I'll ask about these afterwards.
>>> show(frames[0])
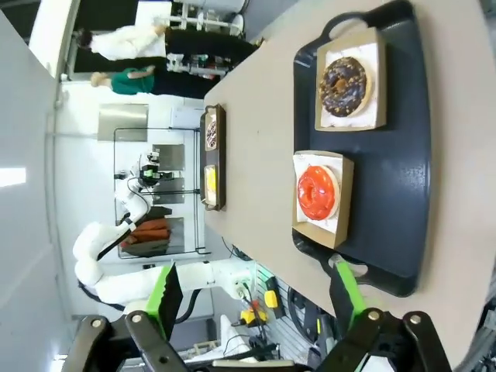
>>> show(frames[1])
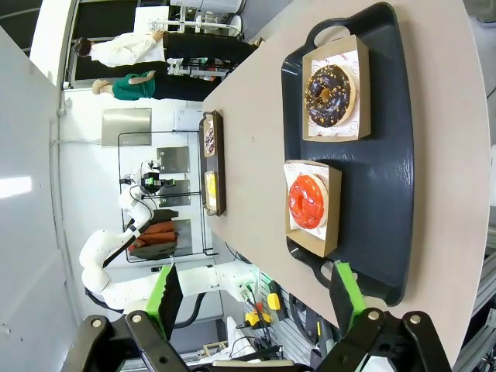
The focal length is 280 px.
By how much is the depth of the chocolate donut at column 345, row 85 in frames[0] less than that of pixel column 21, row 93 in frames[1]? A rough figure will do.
2.0m
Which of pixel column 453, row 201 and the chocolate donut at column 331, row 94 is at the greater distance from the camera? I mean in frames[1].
the chocolate donut at column 331, row 94
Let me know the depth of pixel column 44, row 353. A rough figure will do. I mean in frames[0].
2.4m
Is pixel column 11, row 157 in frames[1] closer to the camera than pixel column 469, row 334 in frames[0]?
no
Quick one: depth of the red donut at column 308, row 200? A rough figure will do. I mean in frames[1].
0.5m
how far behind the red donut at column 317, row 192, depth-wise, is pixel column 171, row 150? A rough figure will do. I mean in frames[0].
4.0m
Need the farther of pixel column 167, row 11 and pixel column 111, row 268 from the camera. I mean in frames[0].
pixel column 111, row 268
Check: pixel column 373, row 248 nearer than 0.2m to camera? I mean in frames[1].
no
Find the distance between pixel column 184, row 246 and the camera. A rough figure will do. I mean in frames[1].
4.5m
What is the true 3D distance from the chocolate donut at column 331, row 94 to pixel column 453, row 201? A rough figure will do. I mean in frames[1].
0.2m
